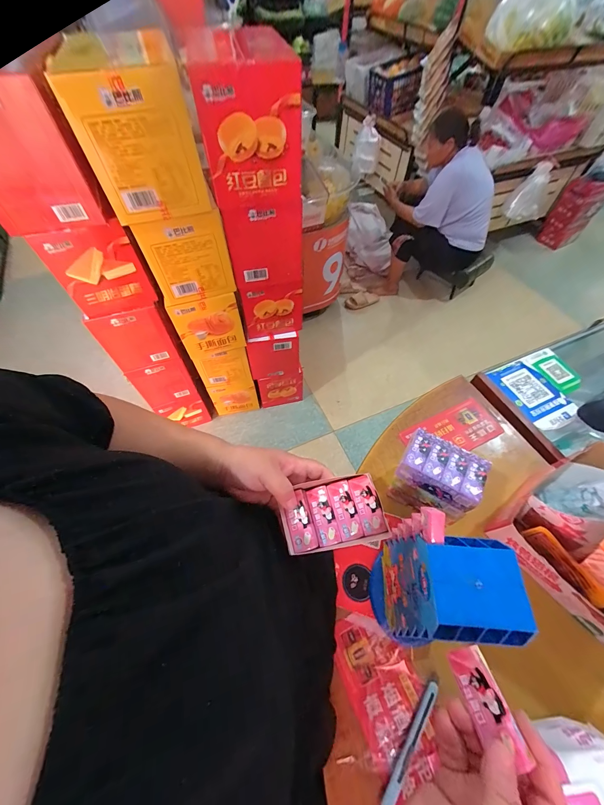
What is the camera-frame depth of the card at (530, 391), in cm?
65.9
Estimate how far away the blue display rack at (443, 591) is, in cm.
37.2
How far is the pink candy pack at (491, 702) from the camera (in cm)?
22.9
